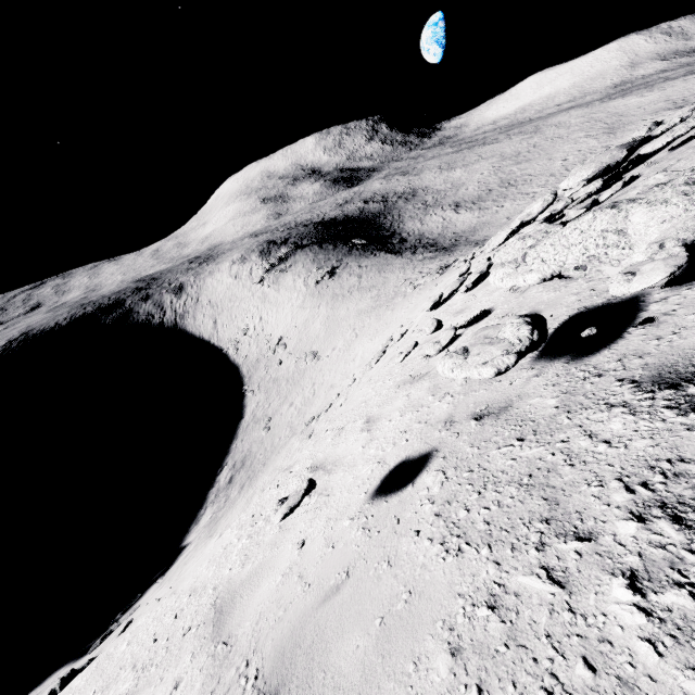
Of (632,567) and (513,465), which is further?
(513,465)

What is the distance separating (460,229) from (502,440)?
60.4 m

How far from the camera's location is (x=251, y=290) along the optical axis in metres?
63.2

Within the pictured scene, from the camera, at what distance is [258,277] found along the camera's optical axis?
63594mm

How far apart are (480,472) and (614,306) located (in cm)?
221

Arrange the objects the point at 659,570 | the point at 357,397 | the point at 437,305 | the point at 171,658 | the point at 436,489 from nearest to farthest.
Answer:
the point at 659,570
the point at 436,489
the point at 171,658
the point at 357,397
the point at 437,305

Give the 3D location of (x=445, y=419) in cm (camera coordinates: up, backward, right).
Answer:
(-79, -378, 107)

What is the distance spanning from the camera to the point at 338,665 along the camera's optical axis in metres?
1.95

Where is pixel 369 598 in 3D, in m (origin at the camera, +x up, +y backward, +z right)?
(-1.61, -2.22, 0.14)

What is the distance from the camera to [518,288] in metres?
6.51

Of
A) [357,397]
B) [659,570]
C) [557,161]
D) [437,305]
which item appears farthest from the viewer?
[557,161]

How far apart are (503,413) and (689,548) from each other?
69.8 inches

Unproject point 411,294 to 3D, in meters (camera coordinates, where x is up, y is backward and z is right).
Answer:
(5.34, -35.22, 6.44)

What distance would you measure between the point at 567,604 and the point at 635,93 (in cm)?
10664

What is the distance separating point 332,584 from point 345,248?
63423 mm

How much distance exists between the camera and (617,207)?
329cm

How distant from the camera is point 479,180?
75000 mm

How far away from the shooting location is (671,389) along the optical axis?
79.6 inches

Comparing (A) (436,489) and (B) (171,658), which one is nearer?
(A) (436,489)

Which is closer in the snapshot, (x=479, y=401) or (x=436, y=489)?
(x=436, y=489)

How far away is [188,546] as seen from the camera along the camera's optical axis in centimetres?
2367

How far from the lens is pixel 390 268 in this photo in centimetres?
5044

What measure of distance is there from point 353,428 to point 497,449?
3544 mm
